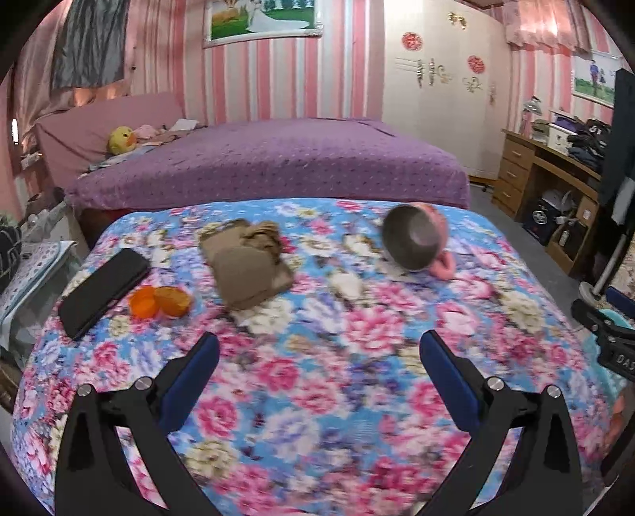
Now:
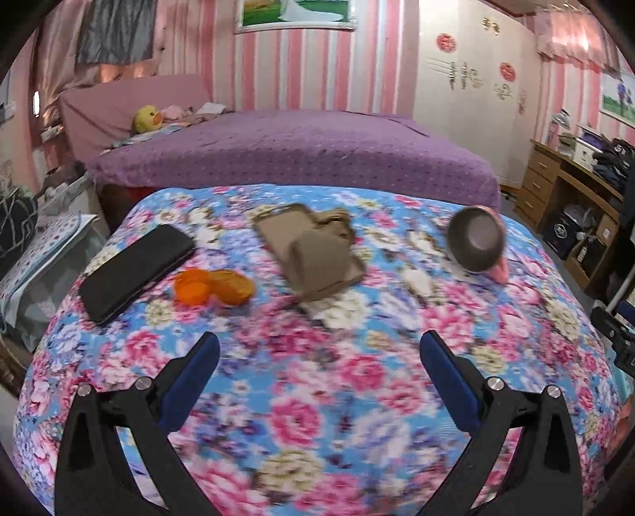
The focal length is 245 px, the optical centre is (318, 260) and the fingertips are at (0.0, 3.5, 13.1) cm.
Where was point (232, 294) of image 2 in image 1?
[173, 307]
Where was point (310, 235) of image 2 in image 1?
[228, 251]
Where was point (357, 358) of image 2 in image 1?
[274, 360]
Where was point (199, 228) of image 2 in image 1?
[155, 249]
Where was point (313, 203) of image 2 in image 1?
[255, 217]
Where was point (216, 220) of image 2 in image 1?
[169, 241]
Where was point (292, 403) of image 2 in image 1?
[215, 400]
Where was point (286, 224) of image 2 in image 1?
[222, 240]
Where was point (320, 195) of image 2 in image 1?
[263, 208]
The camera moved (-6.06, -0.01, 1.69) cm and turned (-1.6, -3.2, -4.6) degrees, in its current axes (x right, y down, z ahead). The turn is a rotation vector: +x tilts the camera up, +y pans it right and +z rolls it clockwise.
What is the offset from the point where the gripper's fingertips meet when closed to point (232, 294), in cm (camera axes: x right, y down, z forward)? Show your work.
Same point in image 1: (173, 307)
Lens distortion: too large to triangulate
Depth by eye ≈ 19.9 cm
Right of the camera ≈ -7.4 cm
Down from the camera ≈ 2.9 cm
Offset = (right, down, depth) − fingertips = (-7.4, 2.9, 19.9) − (0.0, 3.5, 13.1) = (-7.4, -0.6, 6.8) cm
Would closing now pinch that exact spot? no
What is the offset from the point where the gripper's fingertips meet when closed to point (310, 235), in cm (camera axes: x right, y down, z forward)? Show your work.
Same point in image 1: (228, 251)
Lens distortion: small
Corrected for the turn = (228, 251) rotated by (1.6, 3.2, 4.6) degrees = (244, 238)
Shift in x = 244 − 310 = -66 px
Pixels from centre = 244 − 318 = -74 px
Depth = (focal length × move right − pixels from centre × move ahead) / shift = (245 × (-6.06) − (-74) × 1.69) / (-66) = (-1484.7 − (-125.06)) / (-66) = -1359.64 / (-66) = 20.6 cm
Right of the camera = (x − centre x) × depth / focal length = (310 − 318) × 20.6 / 245 = -0.7 cm
Down from the camera = (y − centre y) × depth / focal length = (235 − 260) × 20.6 / 245 = -2.1 cm
Offset = (right, down, depth) − fingertips = (-0.7, -2.1, 20.6) − (0.0, 3.5, 13.1) = (-0.7, -5.6, 7.5) cm
Would closing now pinch that exact spot? no
